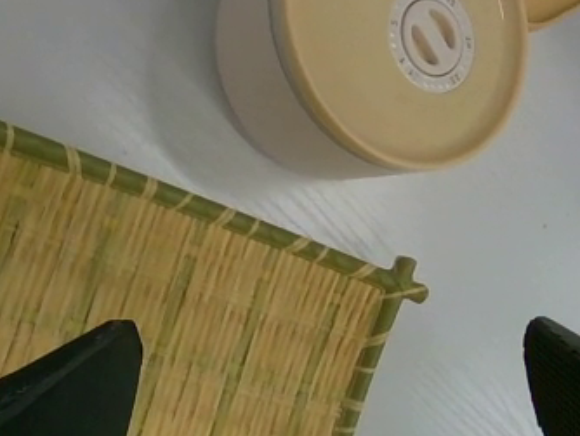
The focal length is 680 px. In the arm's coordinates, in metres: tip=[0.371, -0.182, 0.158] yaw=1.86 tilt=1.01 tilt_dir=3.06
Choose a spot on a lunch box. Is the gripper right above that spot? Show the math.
Lunch box: at (382, 6)
Spot straight below the gripper: (157, 311)
Offset right in the image ≈ 0.066 m
Offset up in the image ≈ 0.113 m
Image right, in the arm's axes = (cos(yaw), sin(yaw)) = (cos(1.86), sin(1.86)) = (-0.285, 0.958)
Image up, in the arm's axes = (-sin(yaw), cos(yaw)) = (-0.958, -0.285)
Move = offset right × image right + offset up × image up = 0.066 × (-0.285, 0.958) + 0.113 × (-0.958, -0.285) = (-0.127, 0.031) m
New position = tip + move = (0.371, -0.182) + (-0.127, 0.031) = (0.244, -0.151) m
Length of the move = √((-0.127)² + 0.031²) = 0.131 m
Lined up (within 0.02 m)? 0.131 ≥ 0.02, so no
